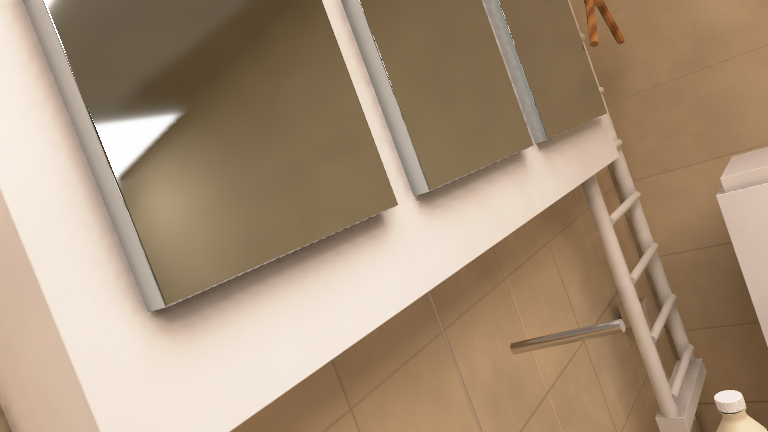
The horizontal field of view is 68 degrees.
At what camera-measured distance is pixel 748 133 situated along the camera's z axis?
187.6cm

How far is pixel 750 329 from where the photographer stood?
2.02 m

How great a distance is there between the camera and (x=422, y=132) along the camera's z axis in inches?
32.66

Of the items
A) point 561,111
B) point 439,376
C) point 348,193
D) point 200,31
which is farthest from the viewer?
point 561,111

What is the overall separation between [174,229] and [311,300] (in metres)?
0.19

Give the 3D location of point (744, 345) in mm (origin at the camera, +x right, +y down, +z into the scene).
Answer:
(1292, 464, 2049)

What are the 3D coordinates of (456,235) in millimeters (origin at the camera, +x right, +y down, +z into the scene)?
(112, 30, 885)

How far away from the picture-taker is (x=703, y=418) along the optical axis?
7.214 ft

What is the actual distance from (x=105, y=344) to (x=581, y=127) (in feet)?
4.15

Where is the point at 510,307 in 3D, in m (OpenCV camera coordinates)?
(0.300, 0.217, 1.356)

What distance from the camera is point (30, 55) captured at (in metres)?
0.47

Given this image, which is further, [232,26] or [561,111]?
[561,111]

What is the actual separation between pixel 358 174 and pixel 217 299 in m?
0.24

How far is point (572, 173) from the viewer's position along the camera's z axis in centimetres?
131.9

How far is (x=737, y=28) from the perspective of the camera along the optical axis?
1820 mm

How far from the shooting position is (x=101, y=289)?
466mm

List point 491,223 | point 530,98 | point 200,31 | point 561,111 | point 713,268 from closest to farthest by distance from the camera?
point 200,31 → point 491,223 → point 530,98 → point 561,111 → point 713,268

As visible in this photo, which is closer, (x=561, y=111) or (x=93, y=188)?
(x=93, y=188)

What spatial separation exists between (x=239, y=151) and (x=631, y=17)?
184.4 centimetres

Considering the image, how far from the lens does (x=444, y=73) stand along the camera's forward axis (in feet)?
3.02

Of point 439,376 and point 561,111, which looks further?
point 561,111

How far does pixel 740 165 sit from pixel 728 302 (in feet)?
2.33

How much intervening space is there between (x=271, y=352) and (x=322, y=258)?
0.425 ft
